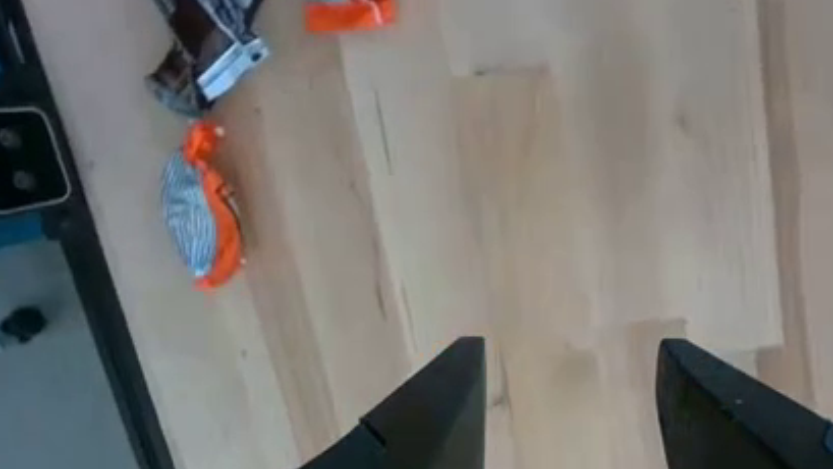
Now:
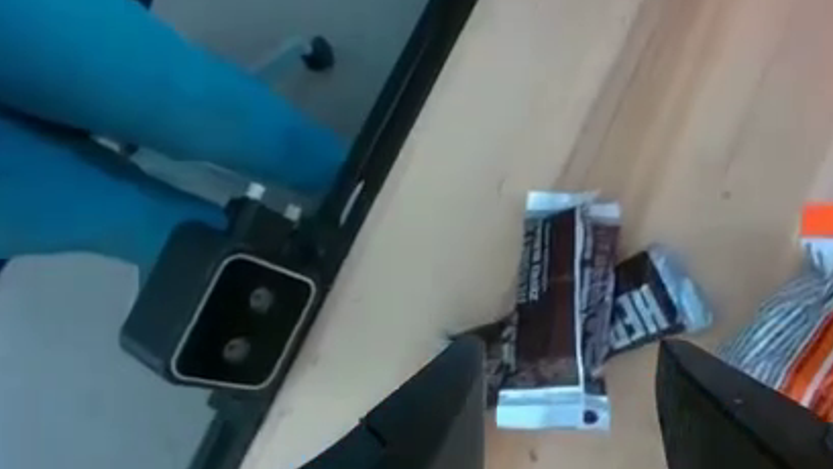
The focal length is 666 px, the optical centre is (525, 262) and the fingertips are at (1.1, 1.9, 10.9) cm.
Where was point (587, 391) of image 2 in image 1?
[244, 43]
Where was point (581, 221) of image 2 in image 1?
out of view
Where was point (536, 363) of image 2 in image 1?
[203, 46]
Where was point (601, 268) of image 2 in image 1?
out of view
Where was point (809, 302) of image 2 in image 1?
out of view
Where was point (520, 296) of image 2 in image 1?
[166, 15]
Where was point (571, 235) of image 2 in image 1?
out of view
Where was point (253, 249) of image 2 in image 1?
out of view
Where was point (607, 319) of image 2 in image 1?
out of view
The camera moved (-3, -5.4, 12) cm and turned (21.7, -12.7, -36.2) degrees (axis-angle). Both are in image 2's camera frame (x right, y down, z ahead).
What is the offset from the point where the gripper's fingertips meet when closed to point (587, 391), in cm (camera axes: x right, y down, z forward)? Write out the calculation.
In image 1: (244, 43)
Lens distortion: small
With the camera's turn undone = (244, 43) rotated by (-21.7, 12.7, 36.2) degrees = (499, 227)
Parallax in y = 227 - 391 = -164 px
Pixels from centre = 227 - 262 = -35 px
Depth = (focal length · move down - pixels from centre · move ahead) / parallax = (666 · (-5.4) - (-35) · 12) / (-164) = (-3596.4 - (-420)) / (-164) = -3176.4 / (-164) = 19.4 cm
Right of the camera = (x - centre x) · depth / focal length = (587 - 525) · 19.4 / 666 = 1.8 cm
Down from the camera = (y - centre y) · depth / focal length = (391 - 262) · 19.4 / 666 = 3.8 cm
From the fingertips = (right, down, depth) - fingertips = (1.8, 3.8, 19.4) - (1.1, 1.9, 10.9) = (0.7, 1.9, 8.5) cm
Between the fingers? no
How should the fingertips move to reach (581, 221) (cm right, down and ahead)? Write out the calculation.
In image 1: out of view, so can't triangulate
Depth ≈ 20.5 cm
Right of the camera = (x - centre x) · depth / focal length = (581 - 525) · 20.5 / 666 = 1.7 cm
Down from the camera = (y - centre y) · depth / focal length = (221 - 262) · 20.5 / 666 = -1.3 cm
From the fingertips = (right, down, depth) - fingertips = (1.7, -1.3, 20.5) - (1.1, 1.9, 10.9) = (0.6, -3.2, 9.6) cm
Between the fingers? no
